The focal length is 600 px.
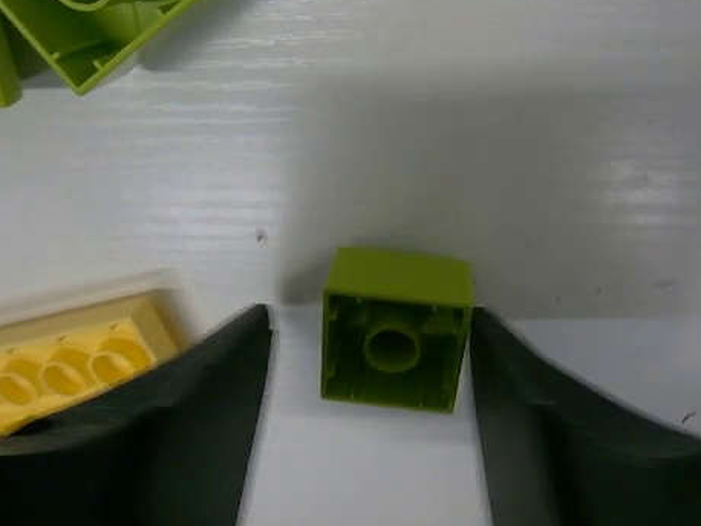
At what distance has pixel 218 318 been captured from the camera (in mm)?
164

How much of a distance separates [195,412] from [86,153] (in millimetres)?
79

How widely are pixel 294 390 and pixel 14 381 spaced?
0.254 feet

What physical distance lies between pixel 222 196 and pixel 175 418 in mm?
69

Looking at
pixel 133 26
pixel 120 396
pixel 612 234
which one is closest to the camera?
pixel 120 396

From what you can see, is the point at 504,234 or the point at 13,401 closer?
the point at 504,234

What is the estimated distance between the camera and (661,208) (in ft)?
0.429

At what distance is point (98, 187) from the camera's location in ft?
0.489

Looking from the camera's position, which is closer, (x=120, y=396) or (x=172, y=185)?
(x=120, y=396)

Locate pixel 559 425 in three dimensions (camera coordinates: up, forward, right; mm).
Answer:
(-21, 76, 27)

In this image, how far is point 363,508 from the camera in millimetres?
195

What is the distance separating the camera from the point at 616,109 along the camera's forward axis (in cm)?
12.2

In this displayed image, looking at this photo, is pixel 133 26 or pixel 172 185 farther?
pixel 172 185

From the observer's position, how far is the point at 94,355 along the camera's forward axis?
0.163m

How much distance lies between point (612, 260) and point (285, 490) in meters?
0.124

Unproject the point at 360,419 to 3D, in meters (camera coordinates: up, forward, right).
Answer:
(-0.045, 0.176, 0.003)

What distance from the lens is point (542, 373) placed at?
98mm

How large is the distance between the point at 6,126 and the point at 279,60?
0.224 feet

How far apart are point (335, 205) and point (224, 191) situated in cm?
2.7

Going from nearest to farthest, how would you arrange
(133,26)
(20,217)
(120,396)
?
(120,396), (133,26), (20,217)

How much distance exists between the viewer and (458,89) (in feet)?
0.409

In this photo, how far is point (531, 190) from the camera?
0.133 metres

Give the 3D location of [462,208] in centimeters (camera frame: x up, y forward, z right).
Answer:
(1.3, 13.8, 2.6)
